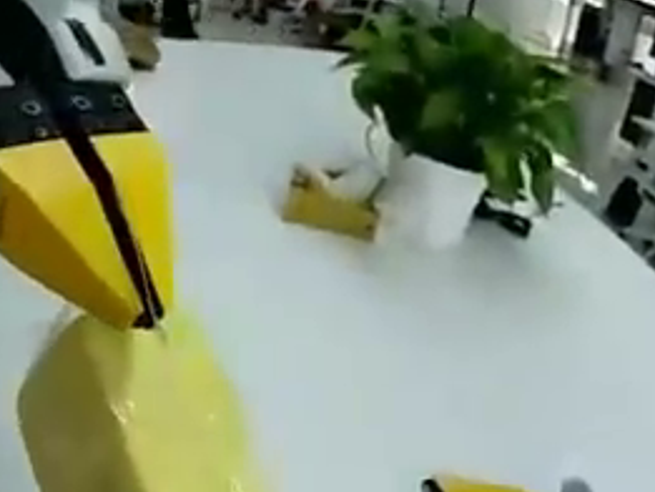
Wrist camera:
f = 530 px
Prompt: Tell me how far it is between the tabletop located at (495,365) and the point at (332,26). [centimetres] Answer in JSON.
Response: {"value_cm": 514.4}

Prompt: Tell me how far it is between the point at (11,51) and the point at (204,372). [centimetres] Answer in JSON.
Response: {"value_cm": 10.5}

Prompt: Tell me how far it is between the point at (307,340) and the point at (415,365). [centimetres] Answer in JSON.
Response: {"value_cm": 11.7}

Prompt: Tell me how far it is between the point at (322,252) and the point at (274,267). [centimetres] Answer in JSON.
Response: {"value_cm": 8.0}

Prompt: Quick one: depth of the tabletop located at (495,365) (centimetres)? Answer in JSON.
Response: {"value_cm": 57.2}

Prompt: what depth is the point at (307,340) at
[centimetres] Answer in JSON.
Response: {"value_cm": 53.3}

